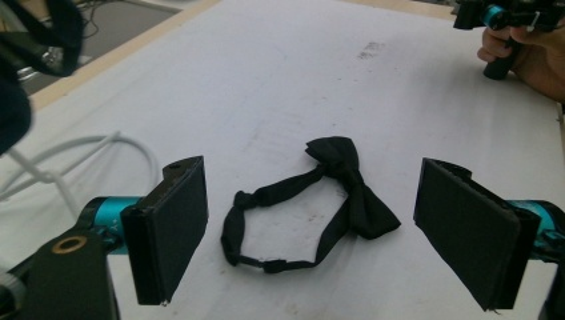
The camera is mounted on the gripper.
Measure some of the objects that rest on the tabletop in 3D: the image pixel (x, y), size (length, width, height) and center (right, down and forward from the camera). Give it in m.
1. black bow tie: [364, 214], [0.129, 0.093, 0.020], [0.014, 0.032, 0.222] m

